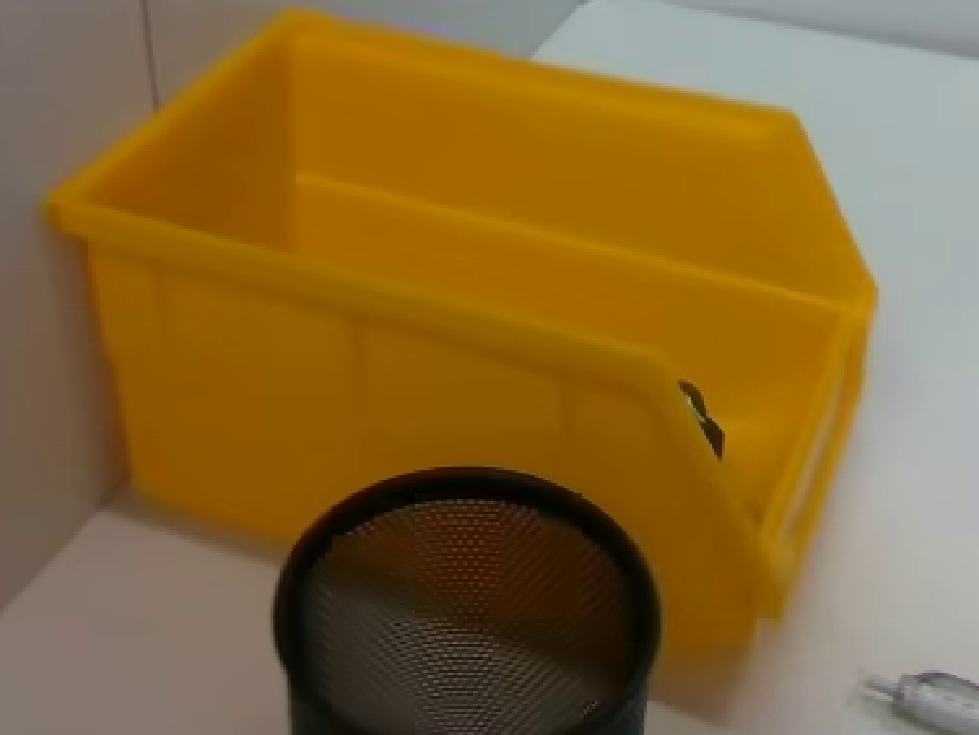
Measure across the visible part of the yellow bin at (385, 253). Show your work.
Actual size ≈ 25.2 cm
Opposite edges: (57, 190), (851, 417)
Apparent size = √((851 − 57)² + (417 − 190)²) = 826 px
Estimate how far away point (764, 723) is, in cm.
44.2
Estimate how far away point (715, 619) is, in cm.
42.5
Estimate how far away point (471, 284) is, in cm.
55.9
